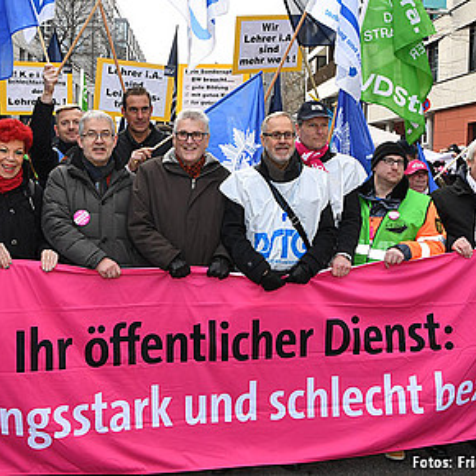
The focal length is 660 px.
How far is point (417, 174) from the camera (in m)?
5.684
